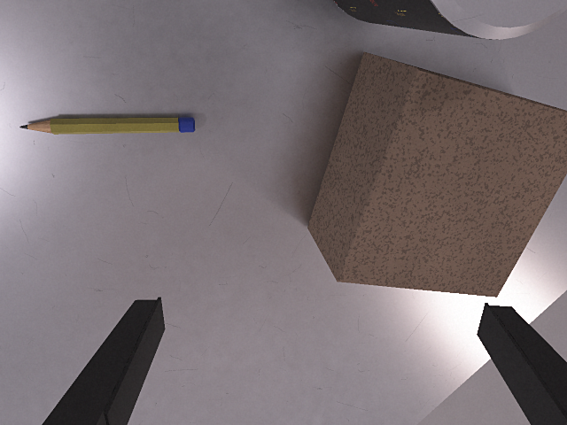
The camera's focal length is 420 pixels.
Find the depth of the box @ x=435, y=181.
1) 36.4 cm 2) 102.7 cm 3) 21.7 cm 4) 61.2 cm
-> 3) 21.7 cm
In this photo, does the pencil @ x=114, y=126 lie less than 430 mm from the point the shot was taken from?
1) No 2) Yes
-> 2) Yes
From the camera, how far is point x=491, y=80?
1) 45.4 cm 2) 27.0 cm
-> 2) 27.0 cm
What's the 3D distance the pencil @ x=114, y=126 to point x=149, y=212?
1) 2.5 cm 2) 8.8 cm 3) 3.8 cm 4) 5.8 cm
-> 4) 5.8 cm
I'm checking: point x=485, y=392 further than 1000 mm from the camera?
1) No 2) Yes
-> 2) Yes
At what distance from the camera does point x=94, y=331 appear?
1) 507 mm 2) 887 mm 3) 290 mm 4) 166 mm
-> 3) 290 mm
